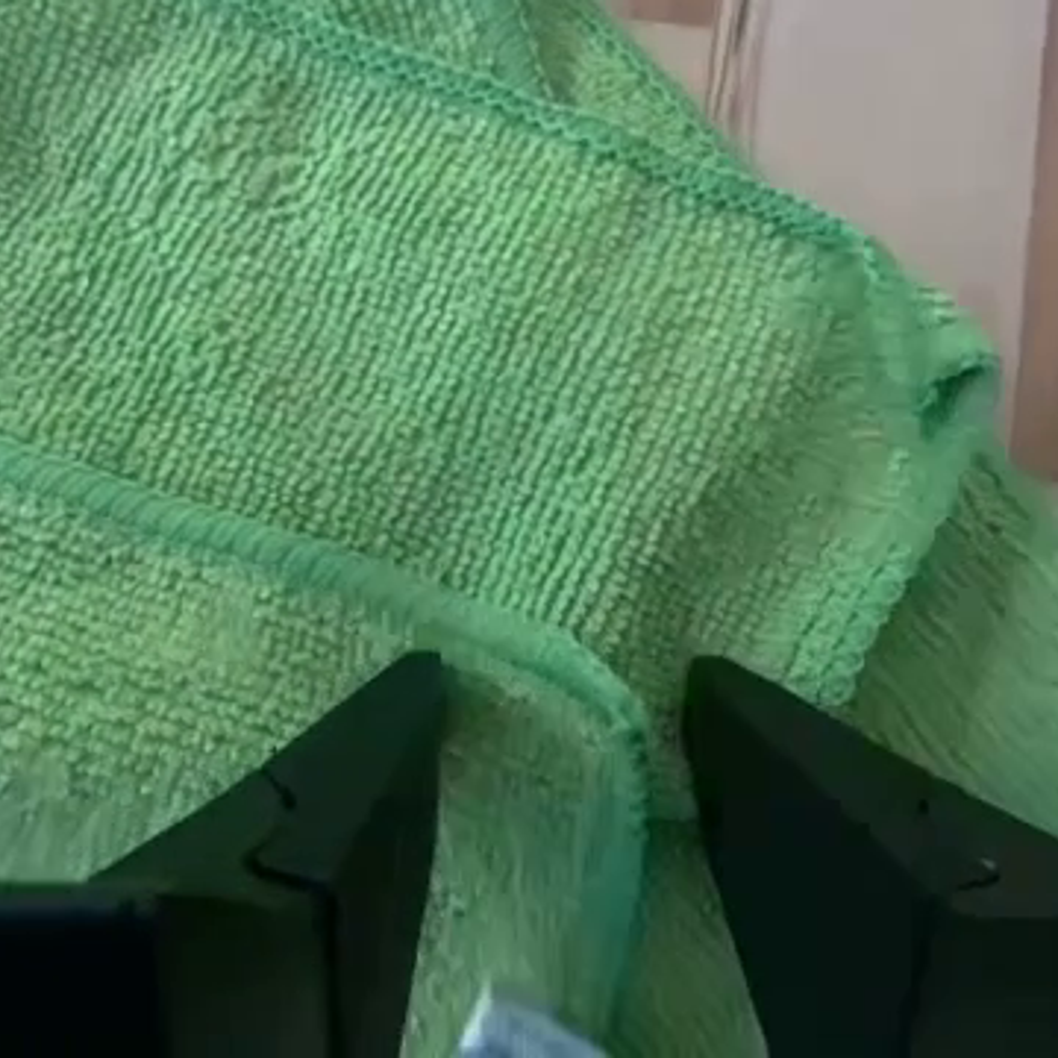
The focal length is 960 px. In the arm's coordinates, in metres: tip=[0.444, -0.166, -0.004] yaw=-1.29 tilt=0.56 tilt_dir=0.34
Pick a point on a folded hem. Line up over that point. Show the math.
Folded hem: at (548, 662)
Where the gripper would land: (583, 703)
Error right in the picture ≈ -0.004 m
Error up in the picture ≈ 0.004 m
Picture right, in the arm's axes = (cos(yaw), sin(yaw)) = (cos(-1.29), sin(-1.29)) = (0.277, -0.961)
Picture up, in the arm's axes = (-sin(yaw), cos(yaw)) = (0.961, 0.277)
Move = error right × picture right + error up × picture up = -0.004 × (0.277, -0.961) + 0.004 × (0.961, 0.277) = (0.003, 0.005) m
New position = tip + move = (0.444, -0.166) + (0.003, 0.005) = (0.447, -0.161) m
Length of the move = √(0.003² + 0.005²) = 0.006 m
Lined up before moving (within 0.02 m)? 0.006 < 0.02, so yes
